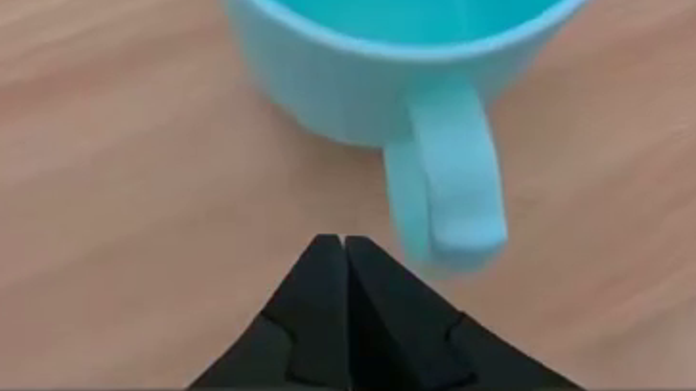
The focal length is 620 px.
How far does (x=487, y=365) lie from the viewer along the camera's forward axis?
6.6cm

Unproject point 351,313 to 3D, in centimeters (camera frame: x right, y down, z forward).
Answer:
(0.0, 1.5, 8.3)

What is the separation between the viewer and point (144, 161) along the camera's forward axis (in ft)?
0.639

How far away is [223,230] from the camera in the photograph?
19.4 centimetres

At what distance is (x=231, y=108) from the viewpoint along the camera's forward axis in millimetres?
200

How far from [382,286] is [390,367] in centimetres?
1.3

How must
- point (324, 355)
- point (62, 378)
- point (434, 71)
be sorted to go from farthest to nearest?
point (62, 378) > point (434, 71) > point (324, 355)

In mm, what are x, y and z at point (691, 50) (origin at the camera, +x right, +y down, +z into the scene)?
(110, -47, 206)

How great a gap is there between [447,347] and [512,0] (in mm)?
120

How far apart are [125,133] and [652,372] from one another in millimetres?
195

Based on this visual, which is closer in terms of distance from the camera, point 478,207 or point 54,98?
point 478,207

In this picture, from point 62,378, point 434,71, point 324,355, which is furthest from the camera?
point 62,378

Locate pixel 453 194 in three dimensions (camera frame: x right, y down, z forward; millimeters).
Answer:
(19, 0, 118)

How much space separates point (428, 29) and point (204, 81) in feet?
0.243

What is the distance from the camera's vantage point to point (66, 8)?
0.200 metres

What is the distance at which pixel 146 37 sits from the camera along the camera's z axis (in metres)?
0.201

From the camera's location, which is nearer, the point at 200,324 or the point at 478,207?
the point at 478,207

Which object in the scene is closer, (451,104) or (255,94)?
(451,104)

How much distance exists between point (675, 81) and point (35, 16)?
0.699ft

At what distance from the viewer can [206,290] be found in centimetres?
19.1

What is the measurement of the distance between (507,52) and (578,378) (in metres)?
0.150

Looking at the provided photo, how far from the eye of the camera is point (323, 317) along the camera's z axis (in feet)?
0.245

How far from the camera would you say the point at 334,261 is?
0.094 meters
